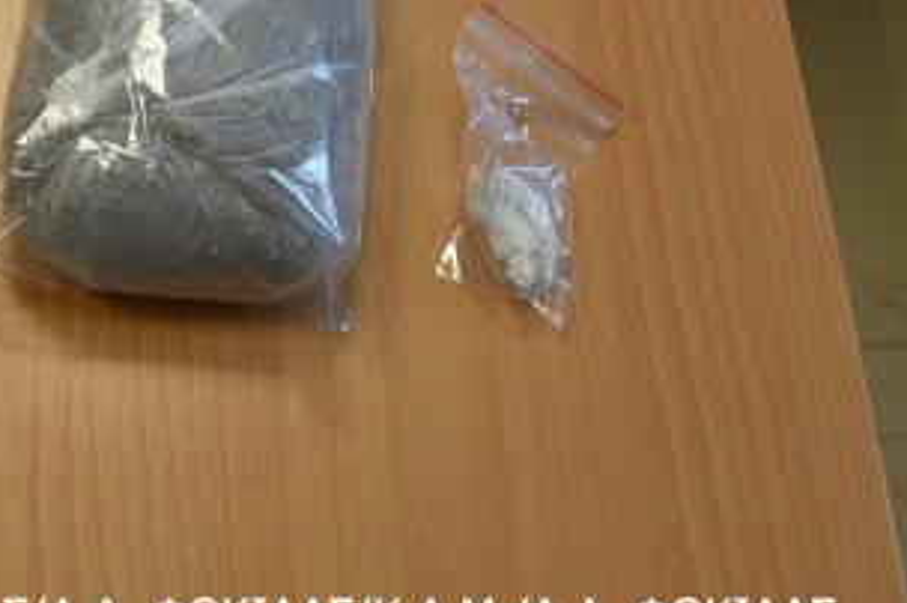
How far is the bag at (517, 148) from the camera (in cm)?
105.5
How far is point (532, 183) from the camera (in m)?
1.044
